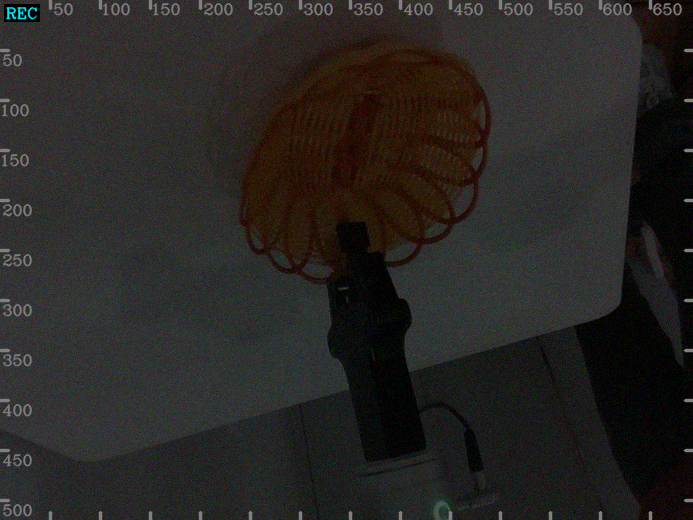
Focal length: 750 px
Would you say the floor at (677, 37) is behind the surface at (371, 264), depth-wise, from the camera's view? yes
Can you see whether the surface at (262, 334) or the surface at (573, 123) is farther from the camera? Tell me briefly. The surface at (262, 334) is further away.
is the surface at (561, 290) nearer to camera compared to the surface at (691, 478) yes
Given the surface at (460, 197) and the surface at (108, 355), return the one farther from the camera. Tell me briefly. That would be the surface at (108, 355).
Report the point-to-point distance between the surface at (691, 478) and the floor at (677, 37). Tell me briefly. That's roughly 32 inches.
